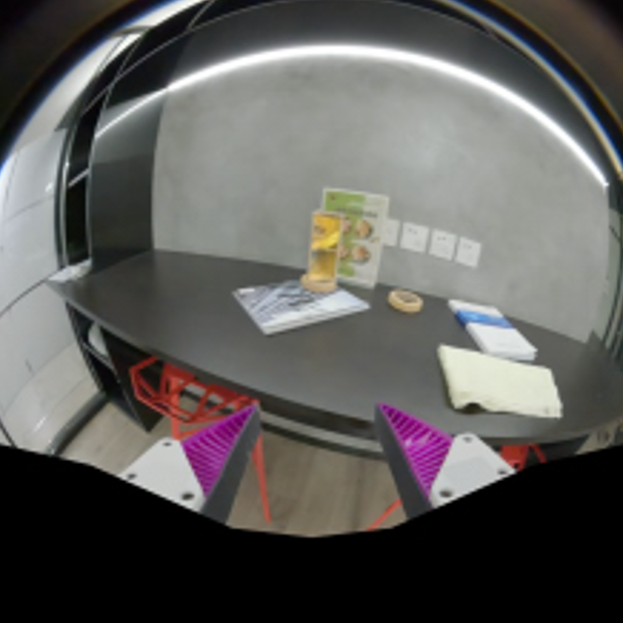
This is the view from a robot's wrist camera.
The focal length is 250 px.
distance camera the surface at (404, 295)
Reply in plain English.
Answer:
Roughly 73.3 centimeters.
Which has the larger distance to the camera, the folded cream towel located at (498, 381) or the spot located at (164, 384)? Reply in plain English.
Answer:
Probably the spot located at (164, 384).
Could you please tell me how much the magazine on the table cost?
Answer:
Sorry, the photo can't show that.
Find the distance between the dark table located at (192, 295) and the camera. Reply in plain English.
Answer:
About 65.5 centimeters.
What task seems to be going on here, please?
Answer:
Possibly tidying or picking up tabletop items.
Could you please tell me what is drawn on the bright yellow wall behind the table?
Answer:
The wall is actually plain grey, not bright yellow, and no drawing is visible on it.
